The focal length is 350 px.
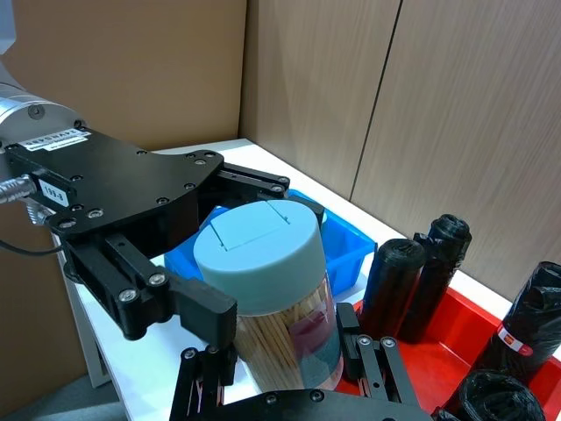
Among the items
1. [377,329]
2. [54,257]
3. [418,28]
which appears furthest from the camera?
[54,257]

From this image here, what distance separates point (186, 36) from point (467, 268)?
2.299 feet

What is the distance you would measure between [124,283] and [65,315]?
2.932 ft

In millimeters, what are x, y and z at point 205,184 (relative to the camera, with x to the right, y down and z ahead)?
(-36, -13, 168)

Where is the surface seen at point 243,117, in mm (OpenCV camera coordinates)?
(-94, -247, 914)

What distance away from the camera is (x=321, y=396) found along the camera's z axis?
0.370 feet

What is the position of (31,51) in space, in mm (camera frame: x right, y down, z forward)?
(-414, -268, 574)

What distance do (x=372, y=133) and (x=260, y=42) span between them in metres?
0.359

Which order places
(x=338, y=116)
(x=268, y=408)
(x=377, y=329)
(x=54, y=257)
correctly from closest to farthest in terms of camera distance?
1. (x=268, y=408)
2. (x=377, y=329)
3. (x=338, y=116)
4. (x=54, y=257)

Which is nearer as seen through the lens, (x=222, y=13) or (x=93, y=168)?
(x=93, y=168)

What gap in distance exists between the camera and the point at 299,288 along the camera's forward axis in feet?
0.455

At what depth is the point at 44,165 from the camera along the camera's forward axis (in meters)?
0.156

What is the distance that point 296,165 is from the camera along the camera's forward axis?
0.805m

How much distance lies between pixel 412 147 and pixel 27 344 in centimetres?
94.8

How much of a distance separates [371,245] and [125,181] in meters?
0.366

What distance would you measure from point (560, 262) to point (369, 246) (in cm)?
25.0

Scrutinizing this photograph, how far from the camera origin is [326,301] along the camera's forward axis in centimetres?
14.0

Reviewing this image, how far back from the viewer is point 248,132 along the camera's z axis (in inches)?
36.06

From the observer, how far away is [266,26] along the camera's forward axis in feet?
2.477

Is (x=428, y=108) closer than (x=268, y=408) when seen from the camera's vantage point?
No

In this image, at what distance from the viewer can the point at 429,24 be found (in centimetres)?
50.0

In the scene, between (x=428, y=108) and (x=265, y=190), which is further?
(x=428, y=108)

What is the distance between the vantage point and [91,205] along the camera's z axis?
0.134 metres
